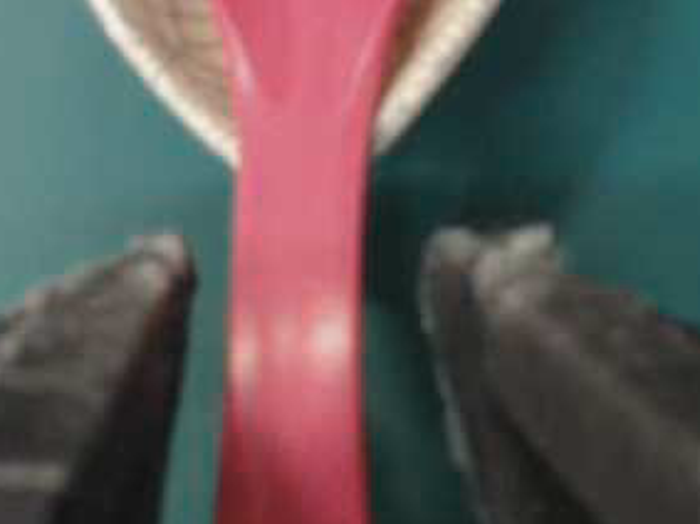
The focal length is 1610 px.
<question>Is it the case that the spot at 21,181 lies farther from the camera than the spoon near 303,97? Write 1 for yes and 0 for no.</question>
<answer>1</answer>
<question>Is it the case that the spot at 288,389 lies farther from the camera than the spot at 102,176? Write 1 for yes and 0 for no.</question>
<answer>0</answer>
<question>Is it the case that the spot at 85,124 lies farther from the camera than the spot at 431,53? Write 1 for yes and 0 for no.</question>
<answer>1</answer>
